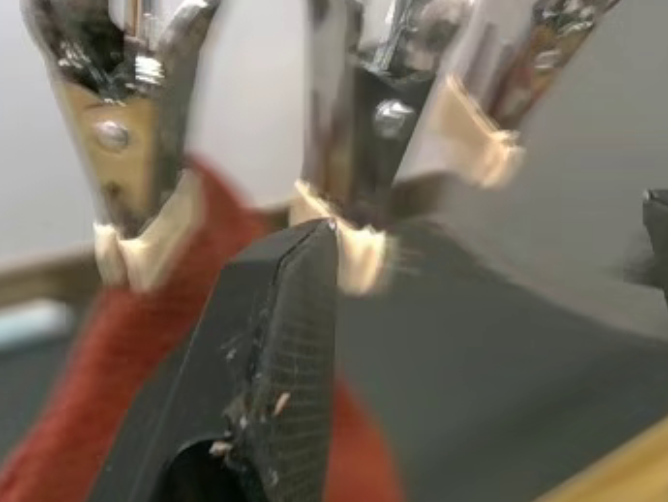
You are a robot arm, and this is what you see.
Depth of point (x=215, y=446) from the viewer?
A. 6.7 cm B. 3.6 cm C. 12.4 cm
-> A
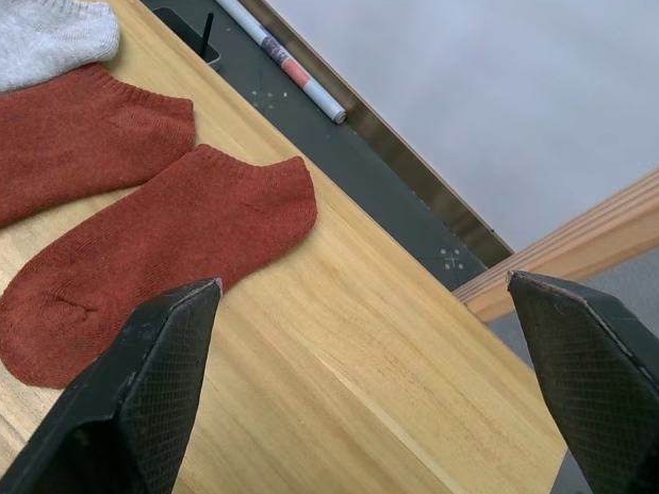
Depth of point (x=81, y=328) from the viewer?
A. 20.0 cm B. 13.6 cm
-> A
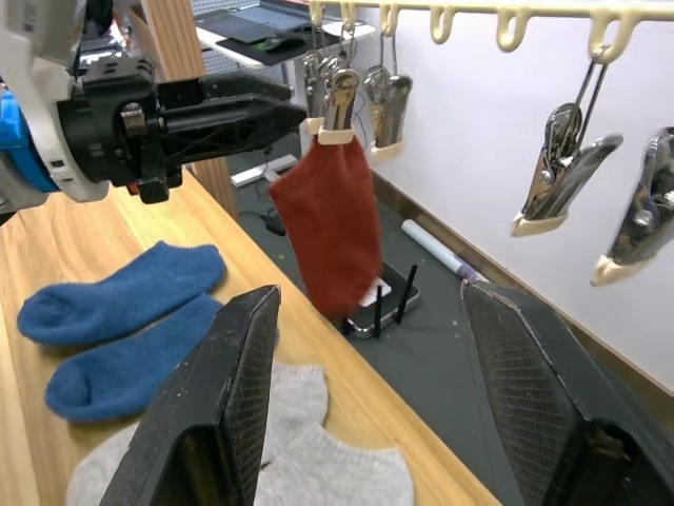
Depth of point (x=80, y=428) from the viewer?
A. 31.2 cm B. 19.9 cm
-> A
